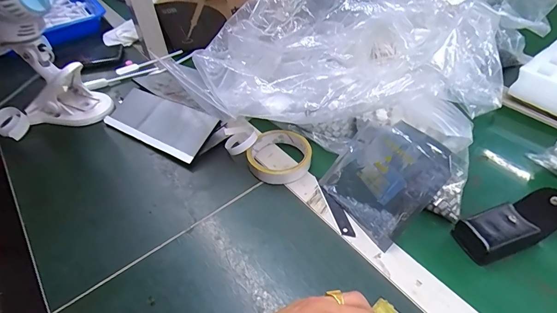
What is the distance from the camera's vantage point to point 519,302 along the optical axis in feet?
1.13

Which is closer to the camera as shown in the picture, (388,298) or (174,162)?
(388,298)

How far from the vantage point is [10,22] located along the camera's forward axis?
42.7cm

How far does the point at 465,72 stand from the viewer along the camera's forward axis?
0.33m

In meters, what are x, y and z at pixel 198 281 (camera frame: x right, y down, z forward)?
(-0.088, 0.137, 0.367)

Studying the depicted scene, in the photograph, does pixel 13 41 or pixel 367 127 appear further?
pixel 13 41

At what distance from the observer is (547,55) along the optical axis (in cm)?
57.7

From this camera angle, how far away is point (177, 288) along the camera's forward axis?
362 mm

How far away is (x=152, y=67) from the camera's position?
0.67 m

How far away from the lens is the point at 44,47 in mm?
512

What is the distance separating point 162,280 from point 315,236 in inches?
7.05

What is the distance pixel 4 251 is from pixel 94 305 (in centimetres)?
100.9

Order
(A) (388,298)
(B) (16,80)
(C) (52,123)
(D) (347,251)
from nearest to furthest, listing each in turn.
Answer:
(A) (388,298), (D) (347,251), (C) (52,123), (B) (16,80)

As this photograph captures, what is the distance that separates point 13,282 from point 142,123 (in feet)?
3.26

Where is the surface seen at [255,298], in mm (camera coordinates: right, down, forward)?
(-25, 150, 354)

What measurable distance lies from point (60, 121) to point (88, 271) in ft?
0.98

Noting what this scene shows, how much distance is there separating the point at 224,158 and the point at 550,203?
0.42 m

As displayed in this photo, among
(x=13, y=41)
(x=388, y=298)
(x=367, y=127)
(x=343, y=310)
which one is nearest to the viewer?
(x=343, y=310)

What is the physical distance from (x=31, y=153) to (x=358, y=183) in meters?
0.51

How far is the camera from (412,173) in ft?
1.25

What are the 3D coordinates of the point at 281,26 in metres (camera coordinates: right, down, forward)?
(0.003, -0.171, 0.442)

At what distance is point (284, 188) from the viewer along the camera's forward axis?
1.503 feet

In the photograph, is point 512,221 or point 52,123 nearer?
point 512,221
